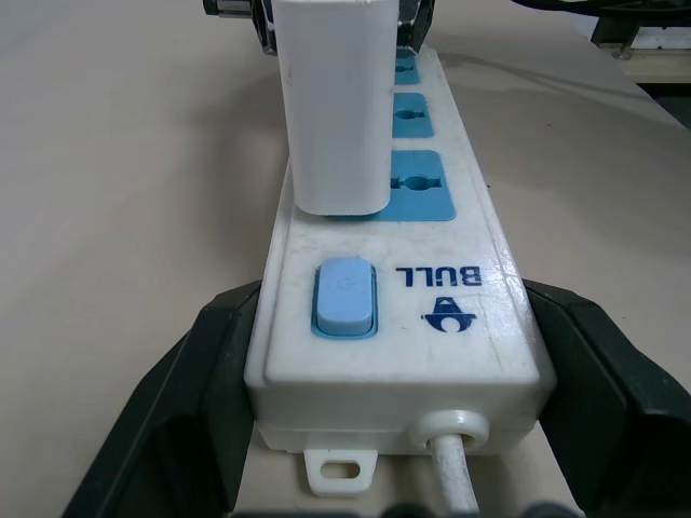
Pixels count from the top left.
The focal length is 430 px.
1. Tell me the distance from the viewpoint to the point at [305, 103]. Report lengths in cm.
8 cm
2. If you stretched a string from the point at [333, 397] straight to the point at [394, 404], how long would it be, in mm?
11 mm
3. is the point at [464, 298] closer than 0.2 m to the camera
Yes
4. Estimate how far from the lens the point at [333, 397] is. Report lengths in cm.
8 cm
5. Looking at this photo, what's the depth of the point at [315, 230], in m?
0.10 m
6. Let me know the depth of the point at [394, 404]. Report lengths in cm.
8 cm
